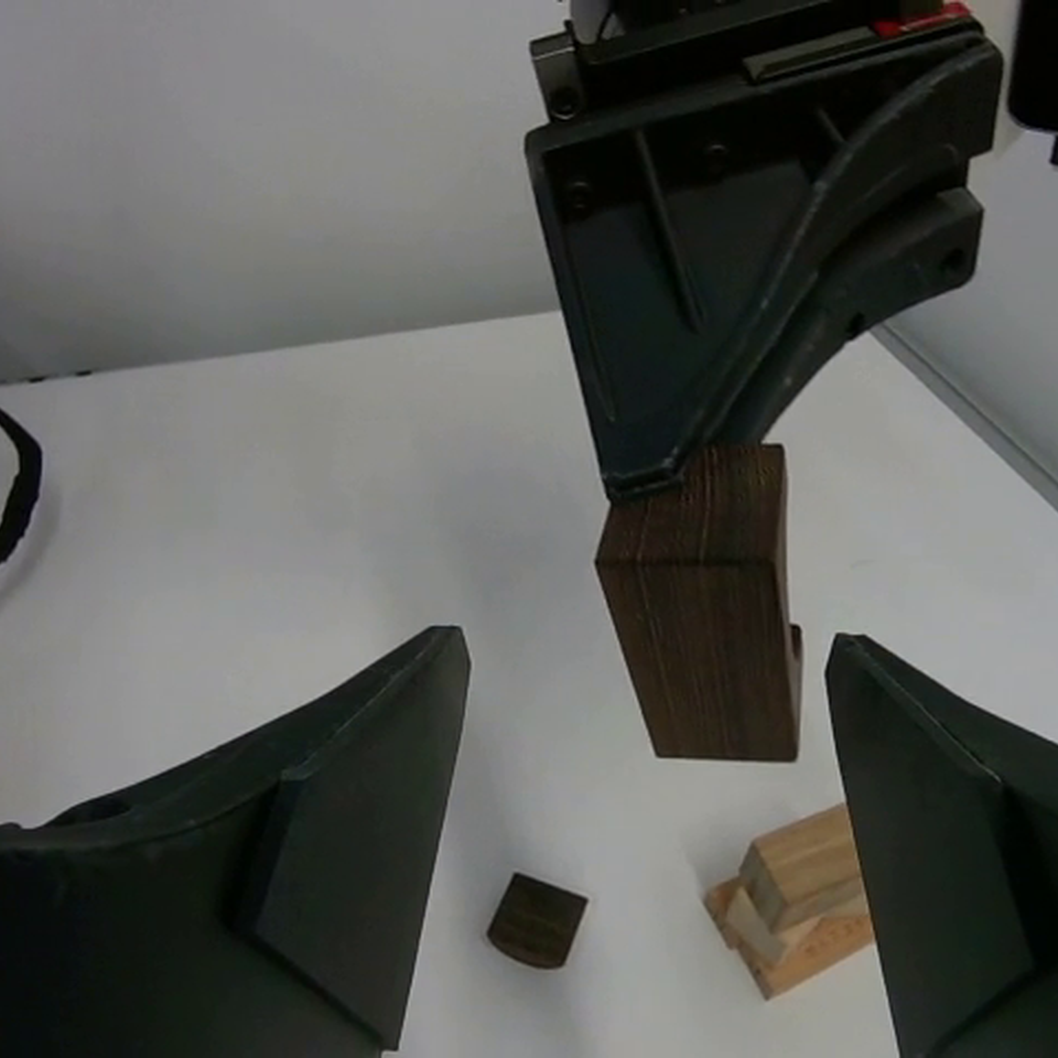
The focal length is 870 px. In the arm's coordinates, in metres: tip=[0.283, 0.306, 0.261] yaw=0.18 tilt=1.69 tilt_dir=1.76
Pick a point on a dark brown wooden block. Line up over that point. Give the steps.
Dark brown wooden block: pixel (693, 574)
Where the gripper would land: (641, 665)
Gap right in the image ≈ 0.006 m
Gap up in the image ≈ 0.004 m
Image right, in the arm's axes = (cos(yaw), sin(yaw)) = (cos(0.18), sin(0.18)) = (0.984, 0.179)
Image up, in the arm's axes = (-sin(yaw), cos(yaw)) = (-0.179, 0.984)
Move = gap right * image right + gap up * image up = 0.006 * (0.984, 0.179) + 0.004 * (-0.179, 0.984) = (0.005, 0.005) m
Goal = tip + move = (0.283, 0.306) + (0.005, 0.005) = (0.288, 0.311) m
Distance to move = sqrt(0.005^2 + 0.005^2) = 0.007 m
Lined up before the move (within 0.02 m)? 0.007 < 0.02, so yes
